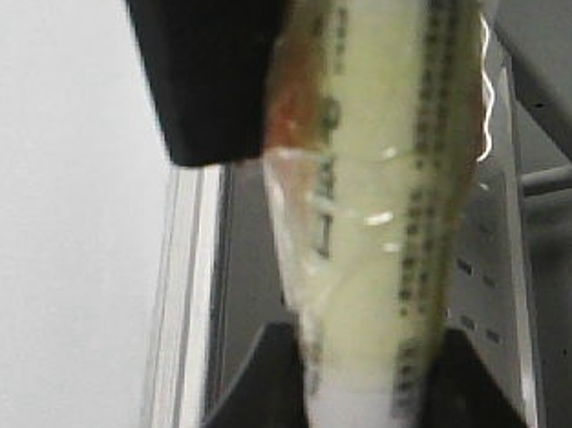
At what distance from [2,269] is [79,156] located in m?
0.045

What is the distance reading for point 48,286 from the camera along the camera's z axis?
0.295 m

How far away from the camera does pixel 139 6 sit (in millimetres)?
99

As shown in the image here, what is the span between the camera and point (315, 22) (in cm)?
9.8

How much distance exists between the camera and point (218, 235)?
31.0cm

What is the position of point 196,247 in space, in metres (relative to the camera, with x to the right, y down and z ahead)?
(-0.030, 0.011, 0.305)

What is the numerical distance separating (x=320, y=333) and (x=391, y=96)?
2.8 cm

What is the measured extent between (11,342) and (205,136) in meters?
0.197

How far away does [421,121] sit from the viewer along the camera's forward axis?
9.3 centimetres

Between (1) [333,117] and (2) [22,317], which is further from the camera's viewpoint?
(2) [22,317]

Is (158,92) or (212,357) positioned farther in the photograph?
(212,357)

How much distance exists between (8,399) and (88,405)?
0.023 metres

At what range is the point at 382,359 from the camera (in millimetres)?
101

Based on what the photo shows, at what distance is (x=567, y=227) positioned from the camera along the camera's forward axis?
1.120 meters

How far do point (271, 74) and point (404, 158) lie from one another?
0.023m

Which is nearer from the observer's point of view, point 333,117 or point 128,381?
point 333,117

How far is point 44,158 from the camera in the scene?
12.18 inches

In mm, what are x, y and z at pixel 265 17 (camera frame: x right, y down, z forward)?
(-2, -24, 107)

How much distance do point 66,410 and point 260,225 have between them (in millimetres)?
103

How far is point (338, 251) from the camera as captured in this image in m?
0.098

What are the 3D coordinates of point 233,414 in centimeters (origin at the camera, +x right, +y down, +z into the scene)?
(-0.5, 1.9, 9.1)
